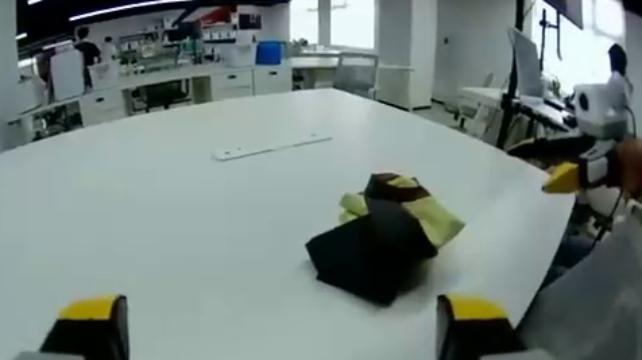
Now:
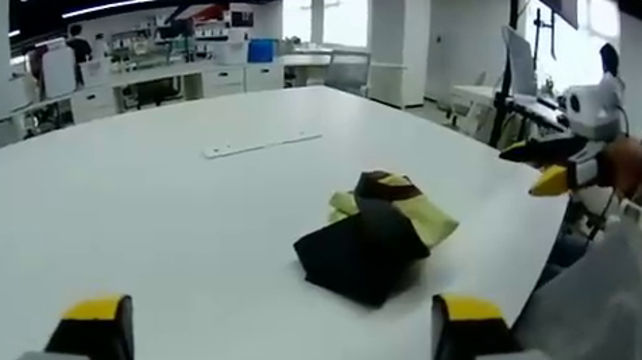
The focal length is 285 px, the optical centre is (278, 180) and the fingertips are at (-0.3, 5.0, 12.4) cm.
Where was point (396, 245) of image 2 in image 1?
[404, 245]
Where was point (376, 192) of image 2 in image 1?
[386, 193]
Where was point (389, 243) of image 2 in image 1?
[397, 243]
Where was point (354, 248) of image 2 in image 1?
[363, 248]
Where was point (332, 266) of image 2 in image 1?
[342, 265]
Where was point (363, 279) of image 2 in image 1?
[372, 279]
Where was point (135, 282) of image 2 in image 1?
[139, 282]
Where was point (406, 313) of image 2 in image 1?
[414, 311]
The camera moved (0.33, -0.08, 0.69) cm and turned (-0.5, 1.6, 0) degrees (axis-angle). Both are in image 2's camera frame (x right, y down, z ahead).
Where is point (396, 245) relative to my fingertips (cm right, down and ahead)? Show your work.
In image 1: (404, 245)
Lens distortion: too large to triangulate
Depth by eye ≈ 26.7 cm
Right of the camera ≈ 12.0 cm
Down from the camera ≈ 6.6 cm
From the fingertips = (right, down, depth) - fingertips = (12.0, 6.6, 26.7) - (-0.3, 5.0, 12.4) = (12.3, 1.6, 14.3) cm
If I closed now, would that point be between the fingertips? no
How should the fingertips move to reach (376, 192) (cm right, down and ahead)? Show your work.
In image 1: (386, 193)
Lens distortion: small
Corrected for the turn = (386, 193) rotated by (0.5, -1.6, 0) degrees = (377, 190)
Shift in y = 190 - 192 = -2 px, too small to triangulate
Depth by eye ≈ 32.1 cm
Right of the camera ≈ 11.6 cm
Down from the camera ≈ 1.3 cm
From the fingertips = (right, down, depth) - fingertips = (11.6, 1.3, 32.1) - (-0.3, 5.0, 12.4) = (11.9, -3.7, 19.7) cm
If I closed now, would that point be between the fingertips? no
